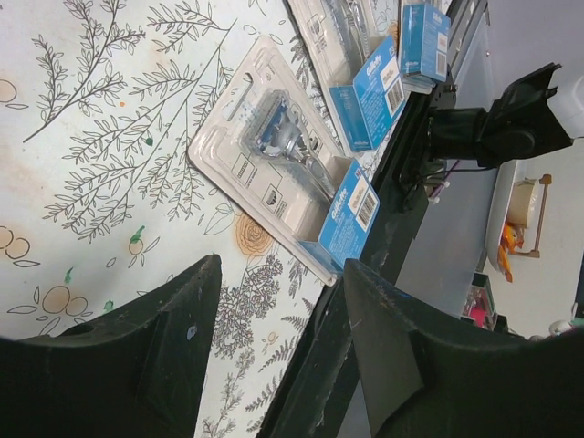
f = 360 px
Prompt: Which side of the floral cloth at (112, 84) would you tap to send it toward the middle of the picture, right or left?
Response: left

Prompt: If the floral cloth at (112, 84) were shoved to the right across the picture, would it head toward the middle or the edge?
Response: the middle

